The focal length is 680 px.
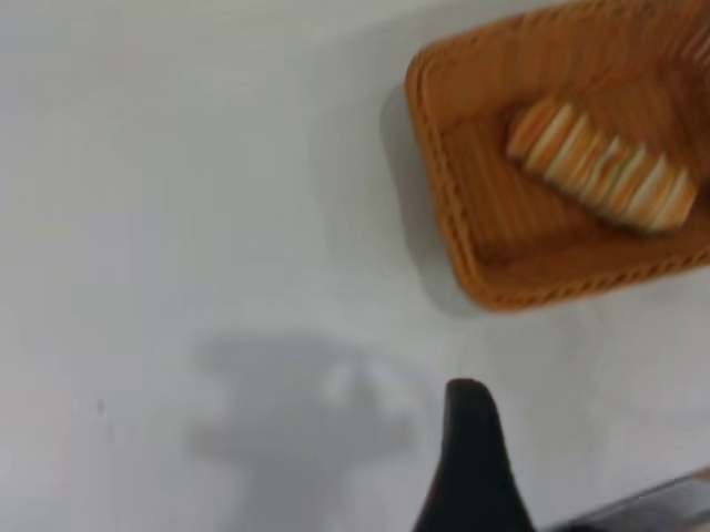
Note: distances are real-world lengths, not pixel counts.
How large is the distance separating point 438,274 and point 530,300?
4.31 inches

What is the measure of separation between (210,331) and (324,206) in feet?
0.437

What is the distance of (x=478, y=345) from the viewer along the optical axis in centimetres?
54.2

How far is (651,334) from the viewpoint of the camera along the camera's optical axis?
555 mm

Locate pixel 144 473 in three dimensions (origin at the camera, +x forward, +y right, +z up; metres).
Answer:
(0.510, -0.162, -0.149)

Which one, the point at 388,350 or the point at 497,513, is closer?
the point at 497,513

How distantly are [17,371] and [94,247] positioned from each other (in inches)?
4.23

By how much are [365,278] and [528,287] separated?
0.138 meters

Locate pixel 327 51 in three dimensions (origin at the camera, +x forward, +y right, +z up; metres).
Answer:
(0.560, -0.028, 0.183)

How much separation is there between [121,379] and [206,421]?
7.2cm

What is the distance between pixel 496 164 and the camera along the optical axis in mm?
544

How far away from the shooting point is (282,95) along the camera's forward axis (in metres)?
0.552

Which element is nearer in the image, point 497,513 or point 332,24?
point 497,513

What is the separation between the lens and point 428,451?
529mm

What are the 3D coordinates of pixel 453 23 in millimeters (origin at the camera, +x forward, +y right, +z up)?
(571, 76, 209)

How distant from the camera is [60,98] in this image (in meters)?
0.535

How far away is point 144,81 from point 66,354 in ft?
0.724

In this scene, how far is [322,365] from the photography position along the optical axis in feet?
1.738

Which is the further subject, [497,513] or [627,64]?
[627,64]

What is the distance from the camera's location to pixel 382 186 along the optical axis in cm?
55.0

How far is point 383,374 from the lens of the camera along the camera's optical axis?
53.3cm
